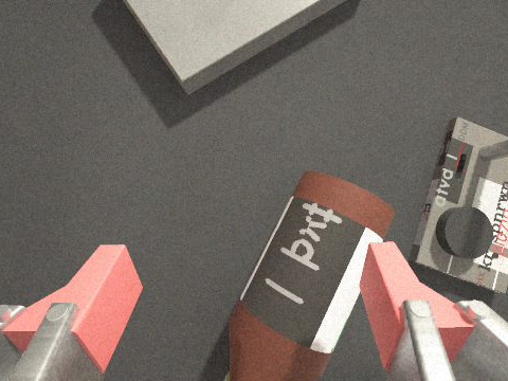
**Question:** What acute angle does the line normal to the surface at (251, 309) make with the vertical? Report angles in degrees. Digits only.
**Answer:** 55

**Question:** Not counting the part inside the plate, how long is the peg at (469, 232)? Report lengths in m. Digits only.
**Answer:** 0.009

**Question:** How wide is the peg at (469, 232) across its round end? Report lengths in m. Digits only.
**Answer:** 0.031

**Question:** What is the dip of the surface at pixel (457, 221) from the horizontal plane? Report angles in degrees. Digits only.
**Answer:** 0

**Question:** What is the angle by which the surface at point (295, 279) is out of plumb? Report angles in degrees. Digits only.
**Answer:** 65

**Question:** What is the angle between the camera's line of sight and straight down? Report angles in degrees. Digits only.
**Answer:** 6

